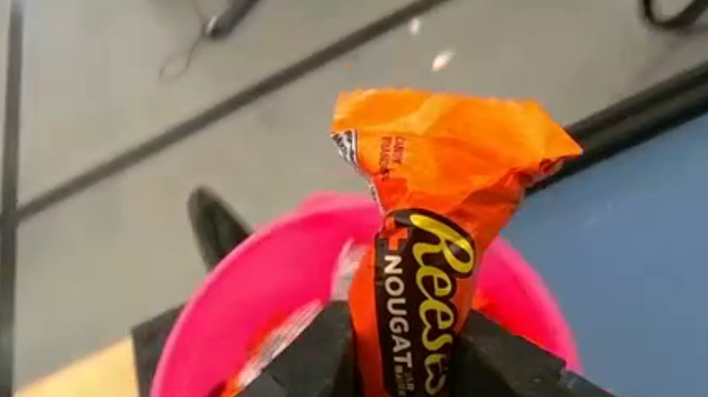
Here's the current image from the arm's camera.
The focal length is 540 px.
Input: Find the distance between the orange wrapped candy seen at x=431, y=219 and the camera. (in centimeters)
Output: Approx. 8.3 cm.
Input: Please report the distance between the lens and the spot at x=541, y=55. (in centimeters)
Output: Approx. 143.0 cm.
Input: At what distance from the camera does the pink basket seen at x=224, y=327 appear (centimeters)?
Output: Approx. 21.4 cm.
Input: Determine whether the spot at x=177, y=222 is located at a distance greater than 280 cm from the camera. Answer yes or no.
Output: No.
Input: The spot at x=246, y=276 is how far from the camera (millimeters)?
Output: Approx. 215 mm.
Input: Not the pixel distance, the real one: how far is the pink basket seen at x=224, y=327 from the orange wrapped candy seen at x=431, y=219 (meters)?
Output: Approx. 0.154 m.
